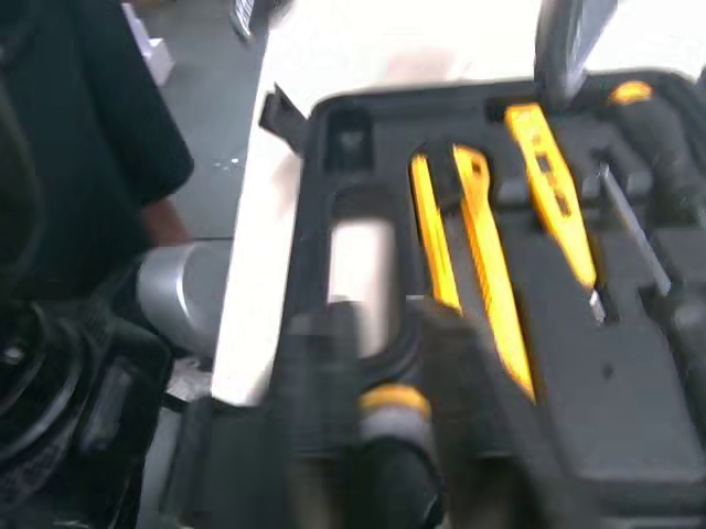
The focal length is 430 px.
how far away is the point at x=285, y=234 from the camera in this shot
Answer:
About 205 millimetres from the camera.
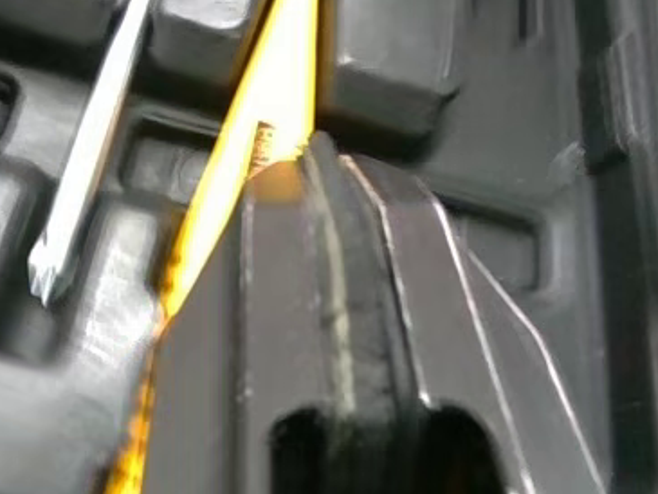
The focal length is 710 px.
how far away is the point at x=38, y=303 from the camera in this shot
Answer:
About 82 millimetres from the camera.
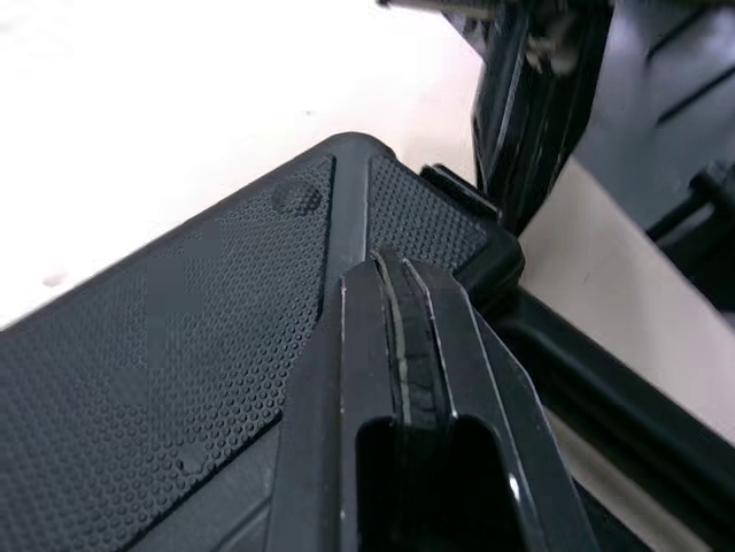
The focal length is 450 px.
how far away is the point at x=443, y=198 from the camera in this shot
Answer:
About 116 millimetres from the camera.
